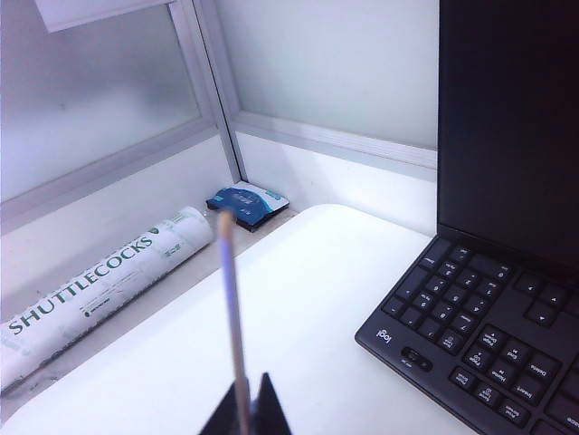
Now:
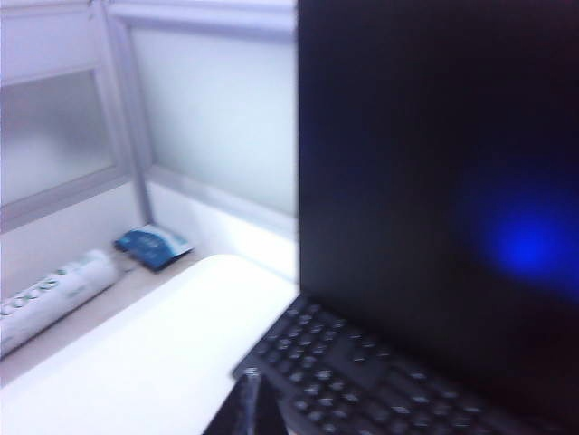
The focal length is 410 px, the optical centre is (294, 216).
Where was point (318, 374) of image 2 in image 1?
[481, 339]
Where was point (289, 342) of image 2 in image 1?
[431, 297]
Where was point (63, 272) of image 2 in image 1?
[157, 230]
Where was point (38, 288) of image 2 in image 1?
[133, 247]
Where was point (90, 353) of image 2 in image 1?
[189, 315]
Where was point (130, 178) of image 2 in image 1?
[217, 131]
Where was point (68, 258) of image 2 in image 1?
[160, 217]
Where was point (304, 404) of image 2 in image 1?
[465, 379]
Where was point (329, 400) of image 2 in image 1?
[503, 373]
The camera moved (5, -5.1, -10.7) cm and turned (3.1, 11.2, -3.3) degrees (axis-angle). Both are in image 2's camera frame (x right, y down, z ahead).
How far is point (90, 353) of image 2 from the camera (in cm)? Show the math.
In image 1: (189, 315)
Lens distortion: small
With the camera's turn undone = (189, 315) rotated by (-3.1, -11.2, 3.3) degrees = (89, 338)
Disparity in y = 338 - 353 = -15 px
Pixels from centre = 338 - 216 = 122 px
Depth = (focal length * move down - pixels from centre * move ahead) / disparity = (410 * (-5.1) - 122 * (-10.7)) / (-15) = (-2091 - (-1305.4)) / (-15) = -785.6 / (-15) = 52.4 cm
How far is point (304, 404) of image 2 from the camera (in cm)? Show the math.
In image 1: (465, 379)
Lens distortion: small
With the camera's turn undone = (465, 379) rotated by (-3.1, -11.2, 3.3) degrees = (370, 402)
Disparity in x = 370 - 304 = 66 px
Pixels from centre = 370 - 294 = 76 px
Depth = (focal length * move right - pixels from centre * move ahead) / disparity = (410 * 5 - 76 * (-10.7)) / 66 = (2050 - (-813.2)) / 66 = 2863.2 / 66 = 43.4 cm
